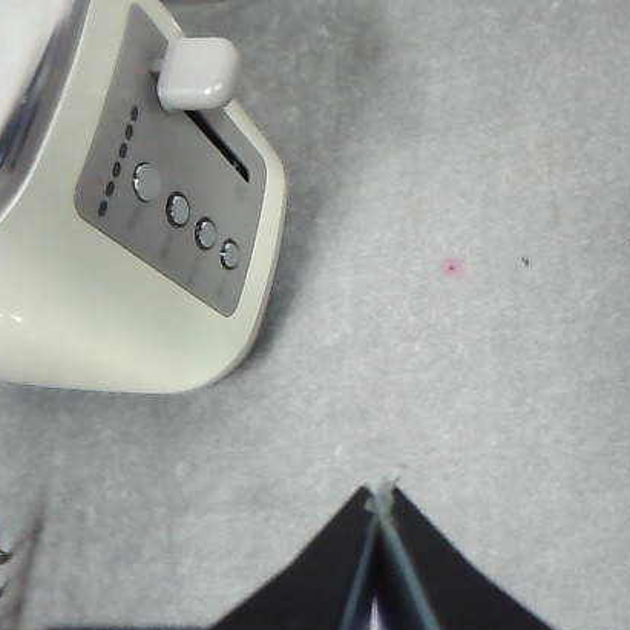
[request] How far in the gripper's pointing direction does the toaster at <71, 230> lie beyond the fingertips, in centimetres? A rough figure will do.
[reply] ~11 centimetres
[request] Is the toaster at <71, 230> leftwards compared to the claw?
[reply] Yep
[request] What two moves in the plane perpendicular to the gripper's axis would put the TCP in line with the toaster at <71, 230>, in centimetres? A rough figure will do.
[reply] 10 centimetres to the left; 3 centimetres up
